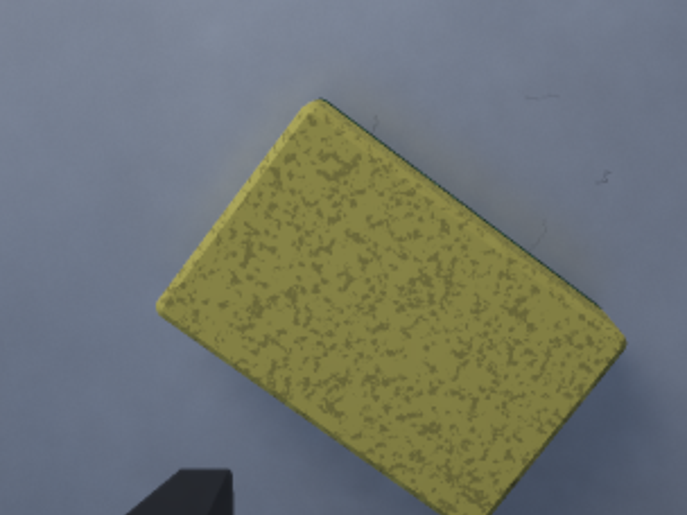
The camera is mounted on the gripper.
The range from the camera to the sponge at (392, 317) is 20.6cm.
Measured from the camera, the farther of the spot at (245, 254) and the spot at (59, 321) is the spot at (59, 321).
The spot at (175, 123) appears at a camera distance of 22.7cm.
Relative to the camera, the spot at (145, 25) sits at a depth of 22.2cm.
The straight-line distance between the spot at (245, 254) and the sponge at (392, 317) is 3.7cm.
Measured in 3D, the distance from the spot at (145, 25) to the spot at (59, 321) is 8.2cm.
